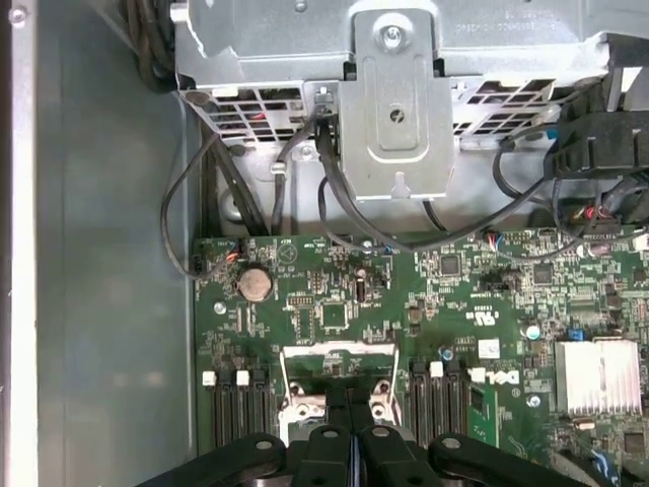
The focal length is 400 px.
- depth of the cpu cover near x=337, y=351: 25cm
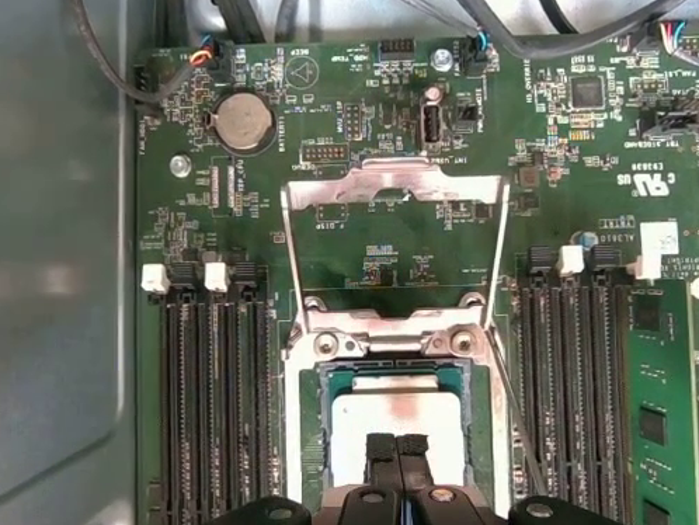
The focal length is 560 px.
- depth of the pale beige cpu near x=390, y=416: 18cm
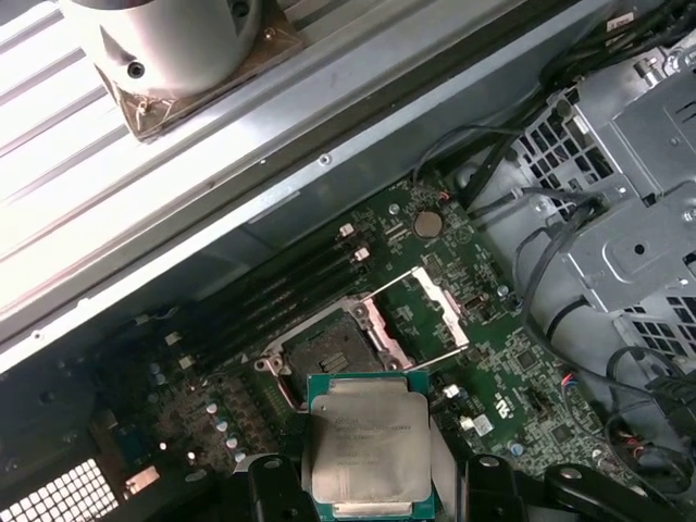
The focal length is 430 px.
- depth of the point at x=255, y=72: 35cm
